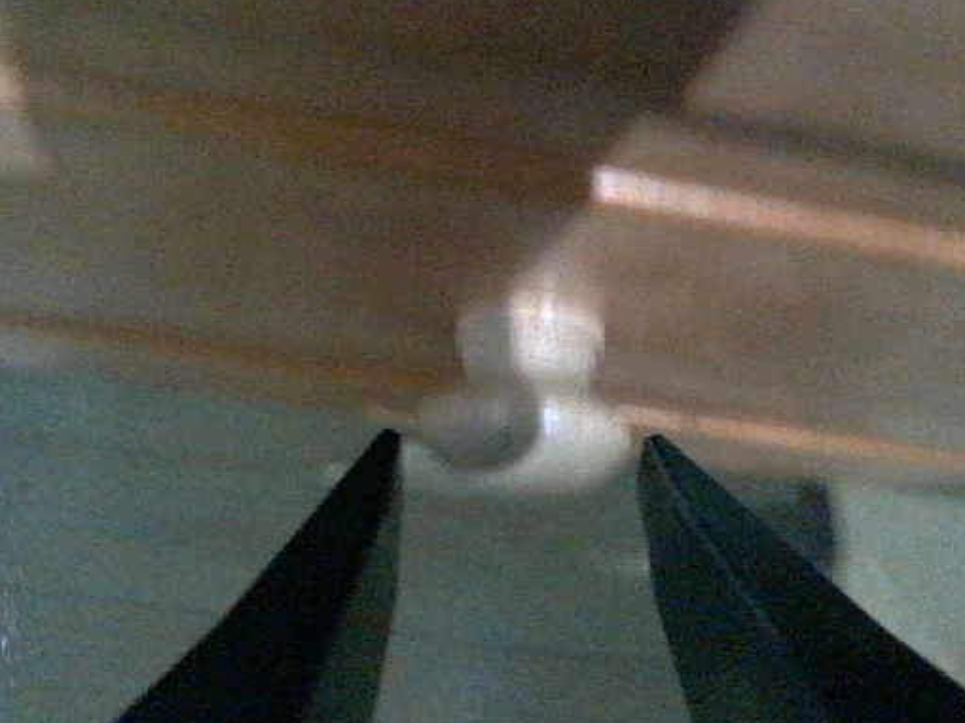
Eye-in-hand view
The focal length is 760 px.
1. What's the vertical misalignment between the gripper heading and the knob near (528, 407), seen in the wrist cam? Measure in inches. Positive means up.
0.5
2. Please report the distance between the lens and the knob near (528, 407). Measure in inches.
3.6
